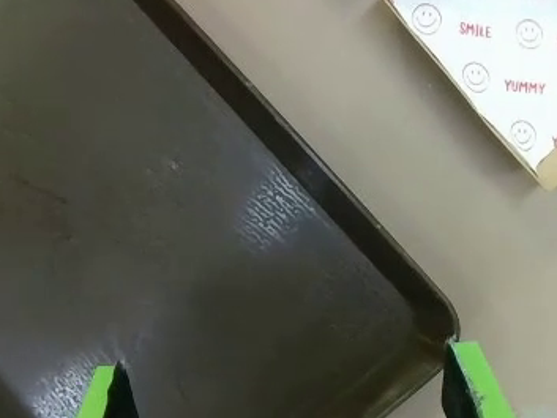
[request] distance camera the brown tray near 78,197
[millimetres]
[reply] That's 334 mm.
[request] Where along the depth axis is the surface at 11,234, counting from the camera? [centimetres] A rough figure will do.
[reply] Looks like 34 cm.
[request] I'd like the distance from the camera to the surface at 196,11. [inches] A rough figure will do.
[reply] Roughly 13 in.
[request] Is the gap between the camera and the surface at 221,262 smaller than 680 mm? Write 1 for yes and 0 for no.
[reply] 1
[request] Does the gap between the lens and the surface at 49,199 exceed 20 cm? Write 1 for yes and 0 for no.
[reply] 1
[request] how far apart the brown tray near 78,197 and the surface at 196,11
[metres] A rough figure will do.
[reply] Just about 0.13 m.
